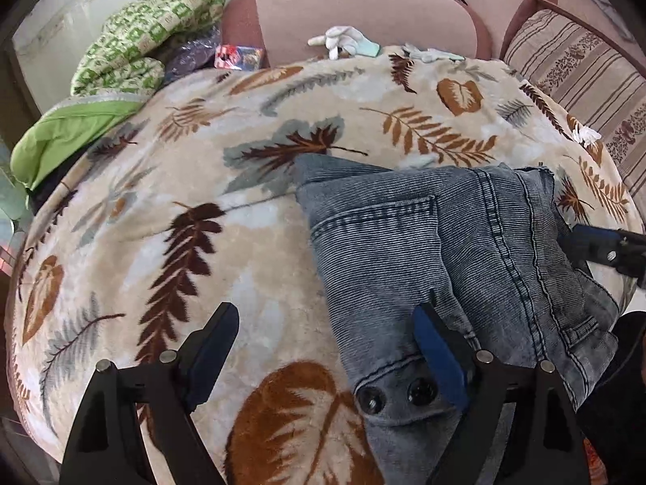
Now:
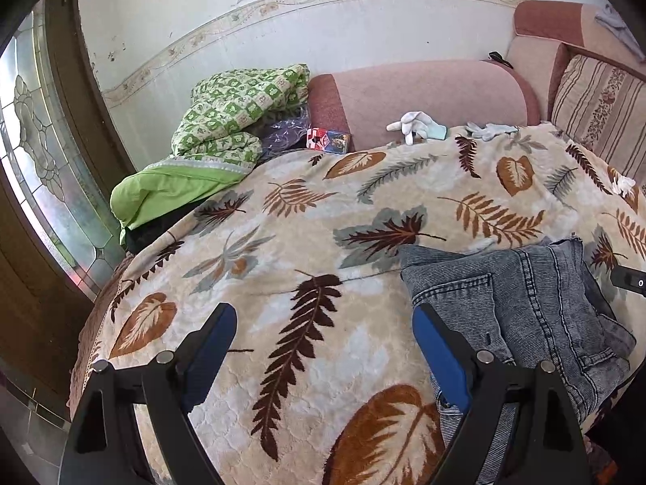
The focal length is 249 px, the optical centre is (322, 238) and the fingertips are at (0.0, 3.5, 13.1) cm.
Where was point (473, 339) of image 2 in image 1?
[409, 298]
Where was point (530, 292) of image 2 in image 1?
[495, 229]
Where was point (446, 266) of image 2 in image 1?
[361, 182]
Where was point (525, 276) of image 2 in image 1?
[486, 206]
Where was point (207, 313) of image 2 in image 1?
[84, 271]
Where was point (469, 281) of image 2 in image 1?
[400, 206]
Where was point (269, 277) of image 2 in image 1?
[143, 215]
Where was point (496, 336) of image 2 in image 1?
[444, 294]
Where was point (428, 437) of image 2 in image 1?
[352, 437]
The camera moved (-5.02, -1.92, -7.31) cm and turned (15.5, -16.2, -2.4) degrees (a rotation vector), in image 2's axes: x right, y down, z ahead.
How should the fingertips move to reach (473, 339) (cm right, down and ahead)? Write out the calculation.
In image 1: (409, 298)
Lens distortion: too large to triangulate
Depth ≈ 16.7 cm
Right of the camera ≈ 12.6 cm
Down from the camera ≈ 8.4 cm
From the fingertips = (right, down, depth) - fingertips = (12.6, 8.4, 16.7) - (0.0, 3.5, 13.1) = (12.6, 4.9, 3.6) cm
Is that point where the fingertips would close? no
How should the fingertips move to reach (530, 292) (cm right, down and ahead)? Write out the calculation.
In image 1: (495, 229)
Lens distortion: too large to triangulate
Depth ≈ 16.4 cm
Right of the camera ≈ 19.1 cm
Down from the camera ≈ 4.9 cm
From the fingertips = (right, down, depth) - fingertips = (19.1, 4.9, 16.4) - (0.0, 3.5, 13.1) = (19.1, 1.4, 3.3) cm
Is that point where the fingertips would close? no
